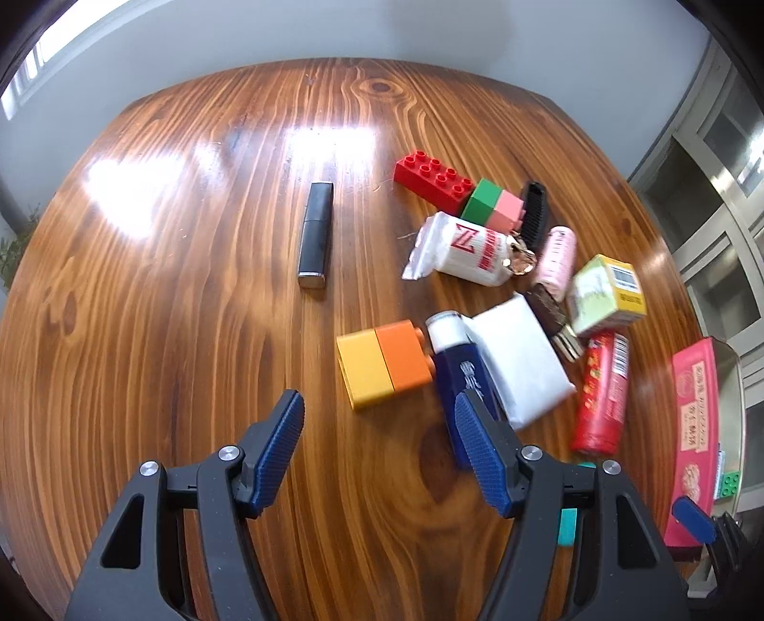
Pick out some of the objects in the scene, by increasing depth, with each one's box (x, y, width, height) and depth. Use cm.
1. yellow and orange block: [337, 321, 97, 88]; 13.5 cm
2. red cylindrical container: [571, 331, 57, 125]; 14.0 cm
3. dark blue bottle: [426, 311, 73, 158]; 14.9 cm
4. small yellow green box: [567, 255, 80, 82]; 15.4 cm
5. white tissue packet: [464, 293, 112, 138]; 15.4 cm
6. white plastic wrapper: [402, 212, 111, 75]; 16.7 cm
7. black lipstick tube: [297, 182, 36, 107]; 17.4 cm
8. green and pink block: [460, 179, 65, 56]; 19.0 cm
9. black hair comb: [520, 182, 29, 71]; 20.9 cm
10. red toy brick: [393, 150, 82, 67]; 21.0 cm

